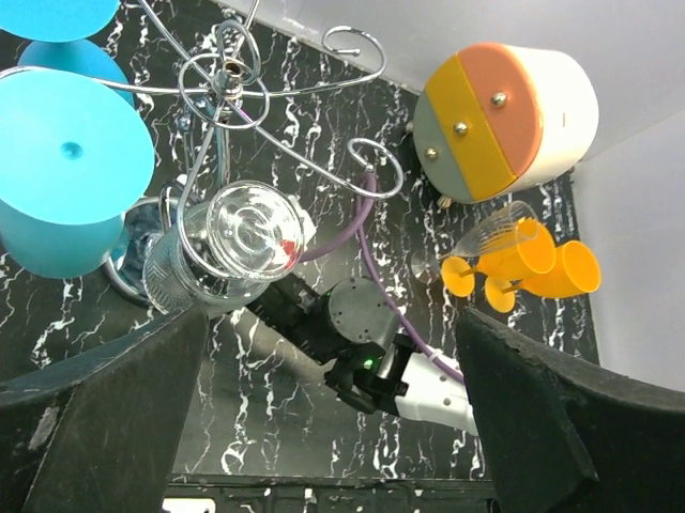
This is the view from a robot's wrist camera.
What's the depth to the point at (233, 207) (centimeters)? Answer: 22.4 cm
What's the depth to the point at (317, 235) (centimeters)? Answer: 63.7 cm
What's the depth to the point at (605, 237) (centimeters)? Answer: 95.4 cm
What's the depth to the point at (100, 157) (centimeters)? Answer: 20.3 cm
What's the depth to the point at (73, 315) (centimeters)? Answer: 46.2 cm
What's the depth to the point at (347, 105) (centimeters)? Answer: 75.1 cm
